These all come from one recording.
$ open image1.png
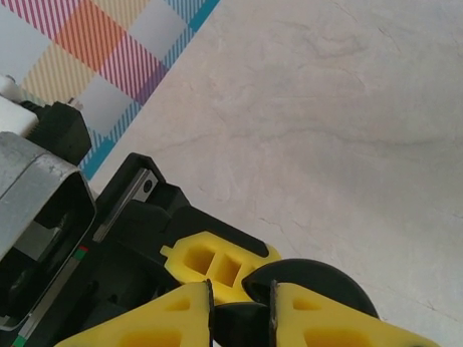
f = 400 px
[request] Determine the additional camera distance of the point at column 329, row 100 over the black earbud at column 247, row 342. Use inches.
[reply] 14.4 inches.
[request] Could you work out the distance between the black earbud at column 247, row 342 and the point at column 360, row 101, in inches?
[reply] 15.2 inches.
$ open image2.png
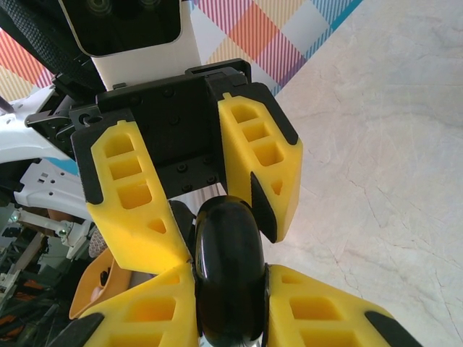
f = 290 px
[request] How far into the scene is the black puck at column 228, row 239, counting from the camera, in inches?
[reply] 3.1 inches.
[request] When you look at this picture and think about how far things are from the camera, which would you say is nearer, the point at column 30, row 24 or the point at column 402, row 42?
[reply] The point at column 30, row 24.
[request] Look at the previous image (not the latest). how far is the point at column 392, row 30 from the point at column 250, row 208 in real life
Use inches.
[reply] 10.5 inches.
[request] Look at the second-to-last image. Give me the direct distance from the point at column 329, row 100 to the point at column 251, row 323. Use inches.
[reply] 15.8 inches.
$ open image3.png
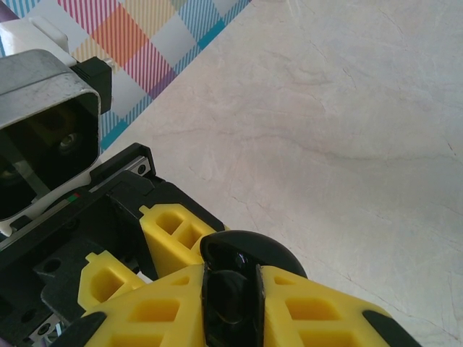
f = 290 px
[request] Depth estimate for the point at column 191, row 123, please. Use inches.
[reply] 21.6 inches.
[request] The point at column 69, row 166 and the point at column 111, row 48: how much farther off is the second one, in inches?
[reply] 19.1 inches.
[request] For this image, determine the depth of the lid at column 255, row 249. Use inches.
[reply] 4.1 inches.
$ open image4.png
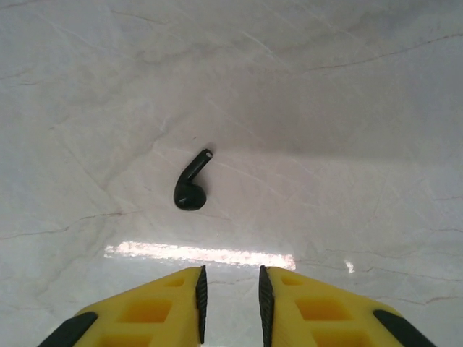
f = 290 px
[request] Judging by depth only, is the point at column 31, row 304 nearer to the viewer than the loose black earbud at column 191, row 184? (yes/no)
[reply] No.
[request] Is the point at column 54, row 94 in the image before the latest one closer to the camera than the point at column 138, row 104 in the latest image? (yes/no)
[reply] Yes.
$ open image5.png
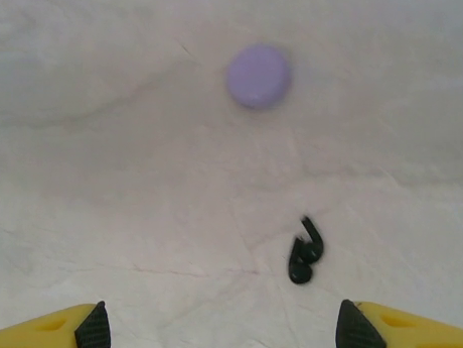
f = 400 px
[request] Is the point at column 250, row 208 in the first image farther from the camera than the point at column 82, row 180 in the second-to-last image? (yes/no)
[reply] Yes.
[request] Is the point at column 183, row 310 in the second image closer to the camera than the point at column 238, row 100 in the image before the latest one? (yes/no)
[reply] Yes.
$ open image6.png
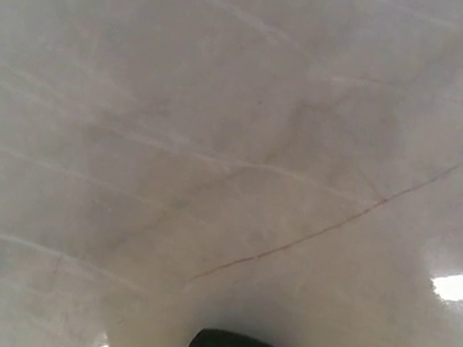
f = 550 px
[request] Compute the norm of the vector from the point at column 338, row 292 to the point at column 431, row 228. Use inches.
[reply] 0.7 inches.
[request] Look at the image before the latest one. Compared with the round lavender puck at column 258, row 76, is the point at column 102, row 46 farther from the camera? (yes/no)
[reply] Yes.
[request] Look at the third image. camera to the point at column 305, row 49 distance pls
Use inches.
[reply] 19.8 inches.
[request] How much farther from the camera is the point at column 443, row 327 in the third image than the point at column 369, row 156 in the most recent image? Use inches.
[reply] 7.2 inches.
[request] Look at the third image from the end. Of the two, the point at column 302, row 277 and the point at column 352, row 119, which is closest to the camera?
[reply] The point at column 302, row 277.
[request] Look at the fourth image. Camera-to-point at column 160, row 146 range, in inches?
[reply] 5.7 inches.
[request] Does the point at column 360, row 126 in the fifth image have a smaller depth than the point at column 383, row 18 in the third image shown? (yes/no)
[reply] Yes.
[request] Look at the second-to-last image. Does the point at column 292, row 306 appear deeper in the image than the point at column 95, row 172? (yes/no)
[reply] No.
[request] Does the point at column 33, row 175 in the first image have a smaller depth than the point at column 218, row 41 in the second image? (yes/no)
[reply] Yes.
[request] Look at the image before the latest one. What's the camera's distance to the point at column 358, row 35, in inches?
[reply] 12.0 inches.
